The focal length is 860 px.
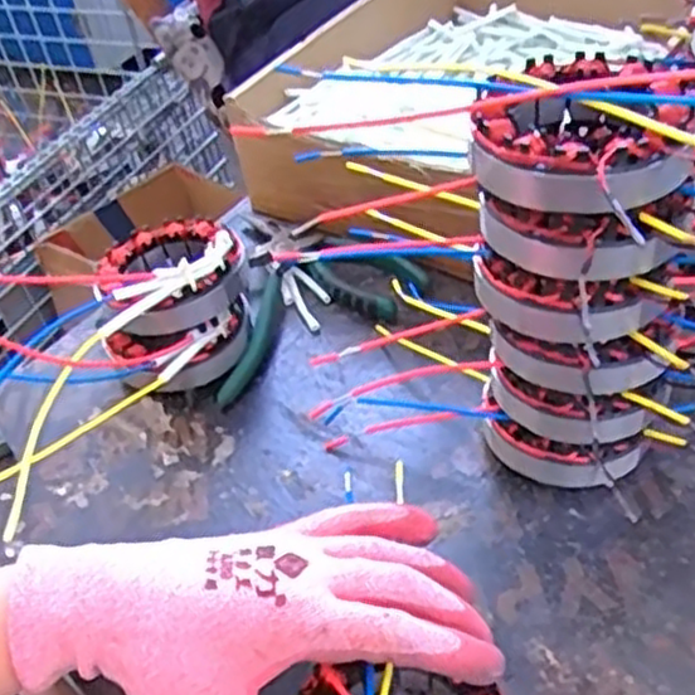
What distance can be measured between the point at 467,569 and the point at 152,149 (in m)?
1.083

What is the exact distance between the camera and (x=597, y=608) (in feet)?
1.269

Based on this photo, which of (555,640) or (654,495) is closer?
(555,640)

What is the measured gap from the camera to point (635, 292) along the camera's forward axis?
13.92 inches

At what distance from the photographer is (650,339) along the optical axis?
0.366m

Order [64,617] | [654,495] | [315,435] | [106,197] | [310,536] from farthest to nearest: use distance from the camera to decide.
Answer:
[106,197]
[315,435]
[654,495]
[310,536]
[64,617]

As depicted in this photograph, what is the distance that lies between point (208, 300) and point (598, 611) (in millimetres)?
260

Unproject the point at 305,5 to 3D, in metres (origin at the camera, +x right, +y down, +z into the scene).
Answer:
(-0.048, -0.395, 1.012)

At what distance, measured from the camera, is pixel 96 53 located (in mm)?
1427

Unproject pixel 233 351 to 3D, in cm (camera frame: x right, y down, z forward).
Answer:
(-6.7, 0.3, 51.0)

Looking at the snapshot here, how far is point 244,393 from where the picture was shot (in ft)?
1.678

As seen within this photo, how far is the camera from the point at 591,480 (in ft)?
1.405

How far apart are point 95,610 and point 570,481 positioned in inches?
9.42

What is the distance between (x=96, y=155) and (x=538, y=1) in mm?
751

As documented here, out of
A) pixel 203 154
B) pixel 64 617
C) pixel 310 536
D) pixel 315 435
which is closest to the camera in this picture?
pixel 64 617

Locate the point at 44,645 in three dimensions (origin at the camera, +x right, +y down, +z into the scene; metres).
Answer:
(-0.107, 0.106, 0.307)

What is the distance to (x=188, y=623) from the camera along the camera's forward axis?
1.027 feet

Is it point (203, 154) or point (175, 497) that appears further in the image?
point (203, 154)

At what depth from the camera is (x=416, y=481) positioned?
0.452 meters

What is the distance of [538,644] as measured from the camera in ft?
1.236

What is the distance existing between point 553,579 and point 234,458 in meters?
0.182

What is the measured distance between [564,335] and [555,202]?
0.234ft

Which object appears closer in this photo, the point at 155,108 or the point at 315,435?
the point at 315,435
